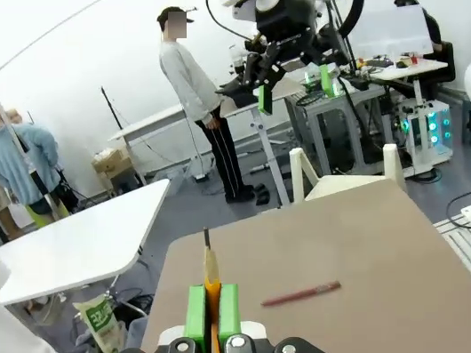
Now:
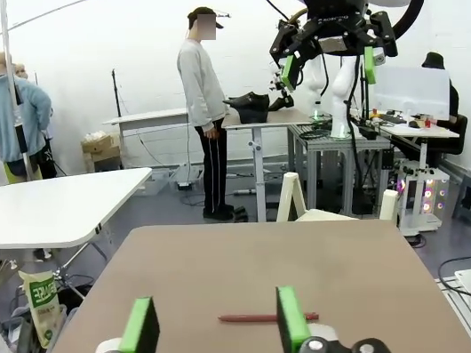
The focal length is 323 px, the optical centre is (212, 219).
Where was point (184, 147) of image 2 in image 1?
[189, 140]
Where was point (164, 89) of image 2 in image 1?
[156, 91]
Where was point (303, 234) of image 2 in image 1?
[317, 212]
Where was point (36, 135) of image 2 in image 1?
[50, 172]
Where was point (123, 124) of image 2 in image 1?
[127, 135]
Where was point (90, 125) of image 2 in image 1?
[95, 144]
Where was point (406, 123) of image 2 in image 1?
[393, 64]
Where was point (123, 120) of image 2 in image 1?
[125, 132]
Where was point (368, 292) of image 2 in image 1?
[380, 254]
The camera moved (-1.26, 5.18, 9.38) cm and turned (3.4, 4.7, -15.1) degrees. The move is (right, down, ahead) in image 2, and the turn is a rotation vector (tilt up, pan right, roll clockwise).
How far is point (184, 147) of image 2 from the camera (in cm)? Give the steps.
Same point in image 1: (189, 140)
Lens distortion: small
With the camera's turn undone = (189, 140) rotated by (-3.4, -4.7, 15.1) degrees = (182, 153)
Parallax in y = 153 − 147 = 6 px, too small to triangulate
Estimated depth ≈ 398.3 cm
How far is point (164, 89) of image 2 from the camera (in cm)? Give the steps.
Same point in image 1: (156, 91)
Lens distortion: too large to triangulate
Estimated depth ≈ 384.0 cm
